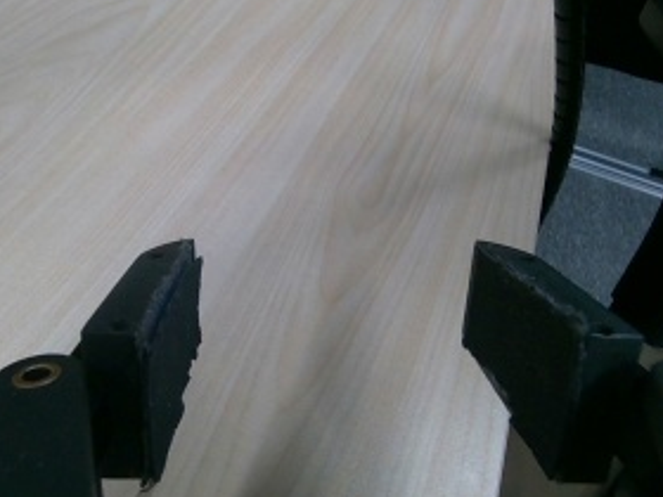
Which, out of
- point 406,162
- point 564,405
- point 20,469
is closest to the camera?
point 20,469

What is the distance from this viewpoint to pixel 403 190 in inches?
9.06

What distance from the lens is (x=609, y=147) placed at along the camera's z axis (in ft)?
4.457

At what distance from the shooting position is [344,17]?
31.4 cm

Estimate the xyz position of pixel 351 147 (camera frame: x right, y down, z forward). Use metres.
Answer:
(0.009, -0.047, 0.242)

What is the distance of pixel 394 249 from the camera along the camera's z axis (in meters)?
0.209

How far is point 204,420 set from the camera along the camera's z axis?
0.509ft

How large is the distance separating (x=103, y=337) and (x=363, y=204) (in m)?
0.163

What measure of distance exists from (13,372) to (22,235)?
14.3 cm

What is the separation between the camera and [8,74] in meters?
0.237

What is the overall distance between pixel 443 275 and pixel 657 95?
65.72 inches

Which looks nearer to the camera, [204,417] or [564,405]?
[564,405]

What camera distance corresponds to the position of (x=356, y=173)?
0.760 ft

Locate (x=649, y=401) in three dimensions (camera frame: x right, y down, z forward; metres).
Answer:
(0.040, 0.019, 0.068)

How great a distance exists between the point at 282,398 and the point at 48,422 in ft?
0.369

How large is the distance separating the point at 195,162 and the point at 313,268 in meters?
0.073

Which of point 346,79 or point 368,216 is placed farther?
point 346,79

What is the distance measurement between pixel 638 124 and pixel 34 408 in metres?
1.664

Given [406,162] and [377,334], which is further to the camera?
[406,162]

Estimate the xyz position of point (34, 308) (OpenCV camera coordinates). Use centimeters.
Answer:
(-10.1, 2.1, 16.7)

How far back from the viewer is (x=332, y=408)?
165 mm

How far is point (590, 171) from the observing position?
128.5 cm

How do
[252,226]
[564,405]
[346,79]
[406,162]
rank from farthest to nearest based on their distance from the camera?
[346,79]
[406,162]
[252,226]
[564,405]
